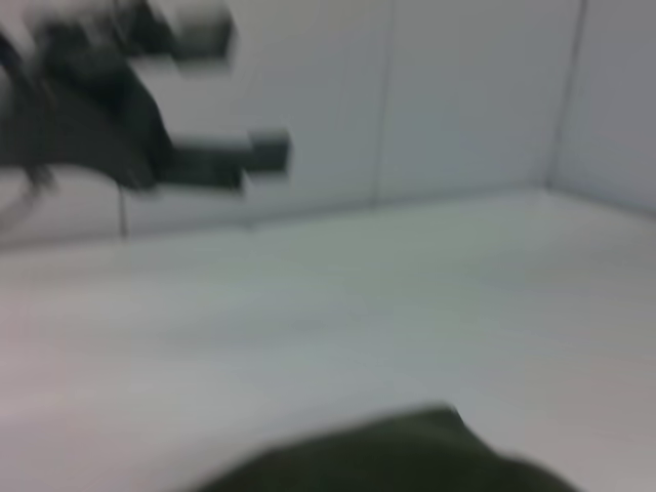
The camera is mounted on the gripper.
How far does the spot at pixel x=382, y=352 sit from the spot at pixel x=593, y=274?
(A) 1284 mm
(B) 352 mm
(C) 673 mm
(B) 352 mm
What's the z-distance of the spot at pixel x=593, y=274 from the camera?
(A) 1216 mm
(B) 747 mm
(C) 1980 mm
(D) 459 mm
(B) 747 mm
2000 mm — is the spot at pixel x=359, y=202 closer than that to the camera?
(A) No
(B) Yes
(B) Yes
Can you tell how far the spot at pixel x=351, y=48 is from the camera?
(A) 230 mm
(B) 360 mm
(C) 883 mm
(D) 564 mm
(C) 883 mm
What depth would a depth sensor at the camera report for the spot at pixel x=382, y=352?
(A) 526 mm
(B) 1068 mm
(A) 526 mm
Which of the spot at pixel x=339, y=147 and the spot at pixel x=555, y=373 is at the front, depth-wise?
(A) the spot at pixel x=555, y=373
(B) the spot at pixel x=339, y=147
(A) the spot at pixel x=555, y=373
